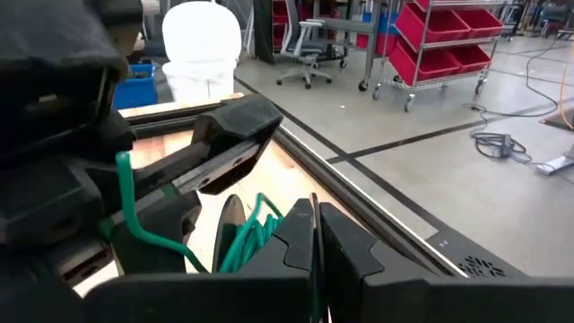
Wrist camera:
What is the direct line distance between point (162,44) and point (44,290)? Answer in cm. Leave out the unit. 324.0
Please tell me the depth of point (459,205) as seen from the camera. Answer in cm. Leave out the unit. 158.0
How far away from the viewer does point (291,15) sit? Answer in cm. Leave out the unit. 321.5
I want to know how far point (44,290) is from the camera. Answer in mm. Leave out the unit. 77
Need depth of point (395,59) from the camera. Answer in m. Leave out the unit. 2.885
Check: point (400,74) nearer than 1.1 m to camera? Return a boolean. false
